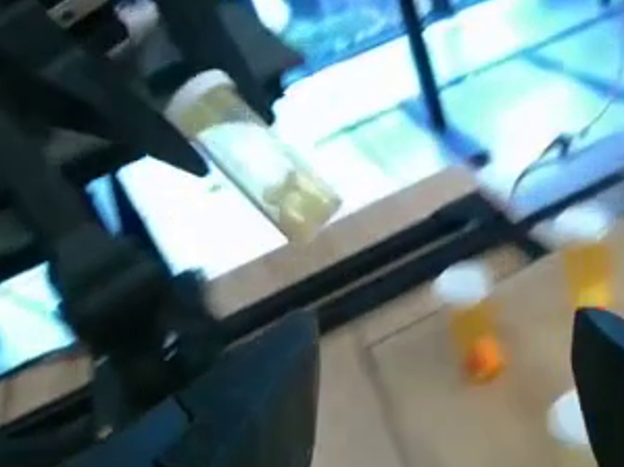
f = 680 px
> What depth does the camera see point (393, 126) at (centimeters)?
293 centimeters.
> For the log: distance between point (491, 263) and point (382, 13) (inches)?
128 inches.
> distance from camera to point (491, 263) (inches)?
26 inches.
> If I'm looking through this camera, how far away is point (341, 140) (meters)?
2.98 meters.
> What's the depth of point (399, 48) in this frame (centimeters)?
360 centimeters.
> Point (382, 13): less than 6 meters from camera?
Yes.
